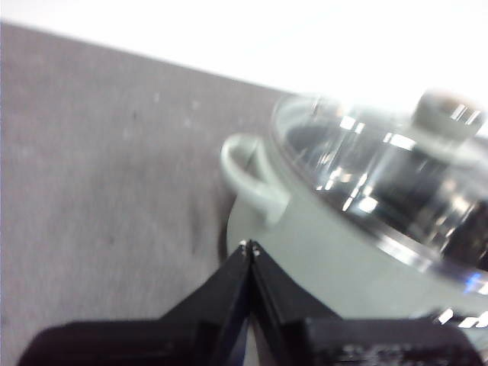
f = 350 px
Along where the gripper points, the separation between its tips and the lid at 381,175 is 9.0 in.
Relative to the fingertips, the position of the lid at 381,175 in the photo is higher.
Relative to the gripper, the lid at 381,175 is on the right.
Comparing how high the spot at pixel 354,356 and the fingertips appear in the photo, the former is lower.
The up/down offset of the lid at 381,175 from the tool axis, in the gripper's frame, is 1.9 in down.
